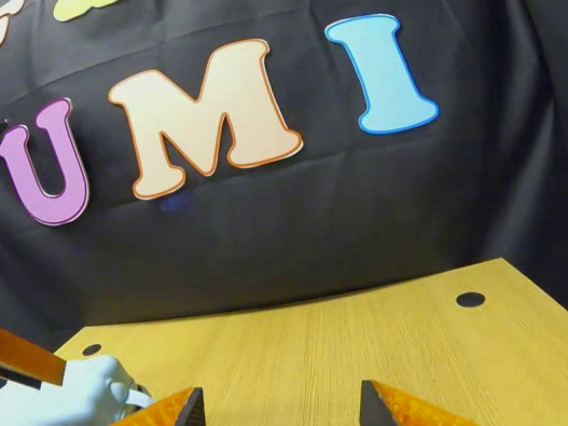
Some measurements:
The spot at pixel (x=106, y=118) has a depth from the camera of 71.1 cm.
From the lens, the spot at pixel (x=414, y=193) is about 71.5 cm away.
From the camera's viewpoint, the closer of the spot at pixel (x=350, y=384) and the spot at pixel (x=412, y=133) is the spot at pixel (x=350, y=384).
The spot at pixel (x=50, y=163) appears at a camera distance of 73.0 cm.
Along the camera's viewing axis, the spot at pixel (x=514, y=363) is 39.0 cm out.
